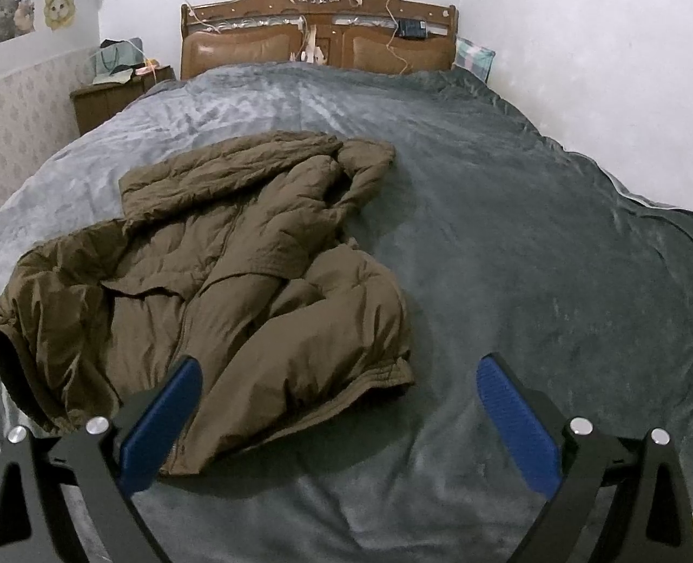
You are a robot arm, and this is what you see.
Question: Is the spot at pixel (540,62) further back in the scene than the grey plush blanket at (527,238)?
Answer: yes

Question: Camera-to-spot at pixel (512,225) range? Answer in centimeters.
Answer: 57.0 cm

